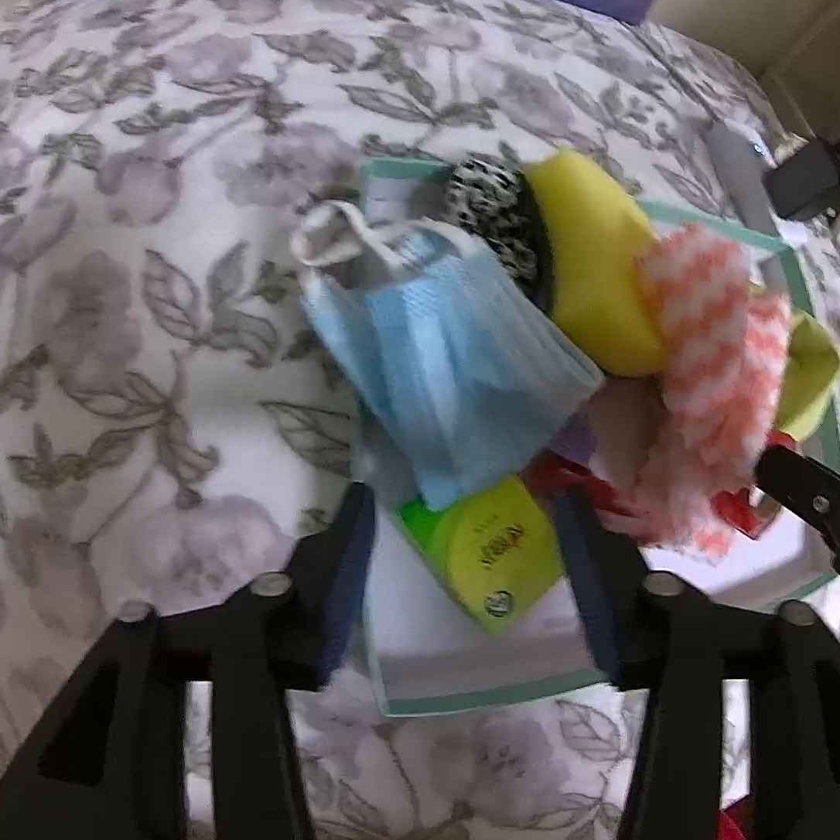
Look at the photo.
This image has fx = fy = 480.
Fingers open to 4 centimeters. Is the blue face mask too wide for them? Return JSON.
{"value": true}
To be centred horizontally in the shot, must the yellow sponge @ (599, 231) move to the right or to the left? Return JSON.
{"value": "left"}
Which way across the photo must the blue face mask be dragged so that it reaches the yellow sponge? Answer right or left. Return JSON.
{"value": "right"}
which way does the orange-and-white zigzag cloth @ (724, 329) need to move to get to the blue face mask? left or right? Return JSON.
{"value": "left"}
